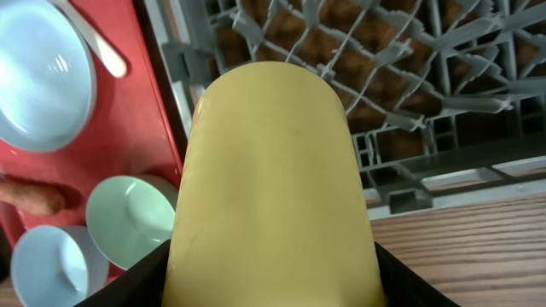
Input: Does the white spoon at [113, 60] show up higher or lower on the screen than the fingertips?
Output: higher
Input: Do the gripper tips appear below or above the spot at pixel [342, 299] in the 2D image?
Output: above
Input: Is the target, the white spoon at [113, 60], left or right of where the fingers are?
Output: left
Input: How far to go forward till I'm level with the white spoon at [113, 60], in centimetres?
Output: about 25 cm
